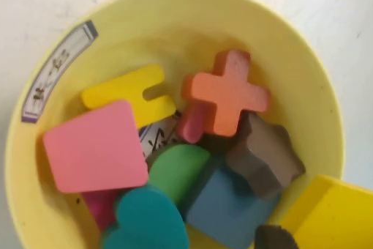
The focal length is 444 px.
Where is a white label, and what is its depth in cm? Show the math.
Position in the image: (59, 68)
Opposite edges: (21, 119), (91, 21)
Size in pixels = √((91 - 21)² + (119 - 21)²) = 120 px
Real size ≈ 3.8 cm
Depth = focal length × real size / size in pixels = 444 × 3.8 / 120 = 14.1 cm
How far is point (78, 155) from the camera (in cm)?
15.9
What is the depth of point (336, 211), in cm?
11.1
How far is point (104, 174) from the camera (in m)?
0.162
